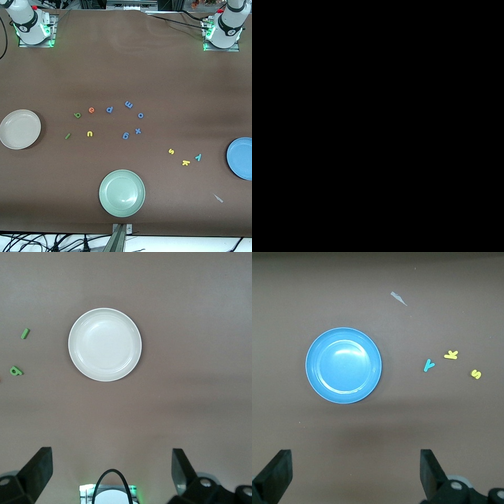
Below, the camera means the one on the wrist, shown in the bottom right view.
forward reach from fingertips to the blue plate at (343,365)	42.2 cm
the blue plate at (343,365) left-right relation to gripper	left
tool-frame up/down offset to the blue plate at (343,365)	up: 4.3 cm
